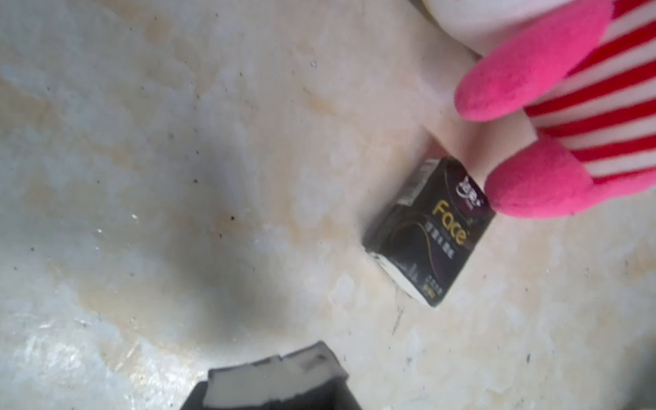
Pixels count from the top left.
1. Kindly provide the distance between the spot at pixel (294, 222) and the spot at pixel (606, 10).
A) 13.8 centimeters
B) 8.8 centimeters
A)
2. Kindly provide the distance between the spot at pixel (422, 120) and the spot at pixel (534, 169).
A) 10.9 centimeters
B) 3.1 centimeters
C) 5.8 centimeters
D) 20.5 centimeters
C)
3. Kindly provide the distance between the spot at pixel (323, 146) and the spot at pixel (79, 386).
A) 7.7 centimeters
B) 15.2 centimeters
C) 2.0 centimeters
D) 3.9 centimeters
B)
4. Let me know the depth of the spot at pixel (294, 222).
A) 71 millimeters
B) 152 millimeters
B)
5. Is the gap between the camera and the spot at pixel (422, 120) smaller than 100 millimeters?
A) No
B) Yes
A)
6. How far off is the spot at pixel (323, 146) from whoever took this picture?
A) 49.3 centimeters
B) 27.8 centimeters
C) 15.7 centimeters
C)
